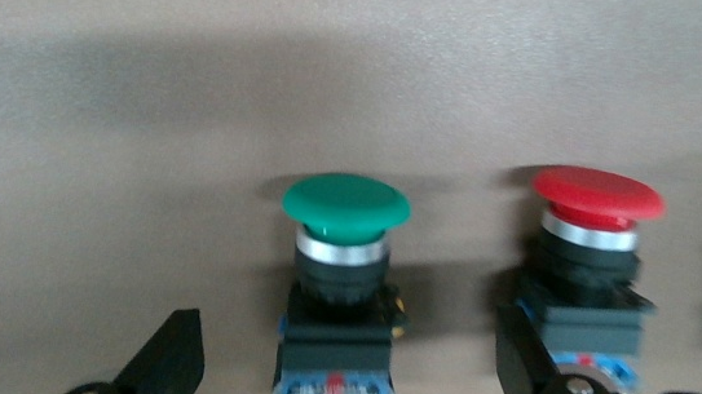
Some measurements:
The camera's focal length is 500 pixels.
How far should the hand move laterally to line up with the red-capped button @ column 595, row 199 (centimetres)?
7.4 centimetres to the right
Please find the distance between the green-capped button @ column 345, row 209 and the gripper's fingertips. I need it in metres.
0.042 metres
